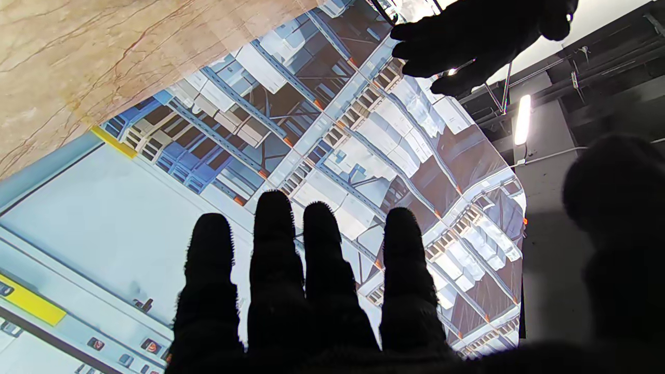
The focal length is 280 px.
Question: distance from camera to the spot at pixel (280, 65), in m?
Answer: 0.667 m from the camera.

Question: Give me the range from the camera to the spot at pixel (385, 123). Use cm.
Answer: Around 80.3 cm.

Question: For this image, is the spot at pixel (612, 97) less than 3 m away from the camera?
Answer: No

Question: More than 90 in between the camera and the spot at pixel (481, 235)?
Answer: No

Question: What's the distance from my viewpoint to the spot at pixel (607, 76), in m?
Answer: 3.835 m.

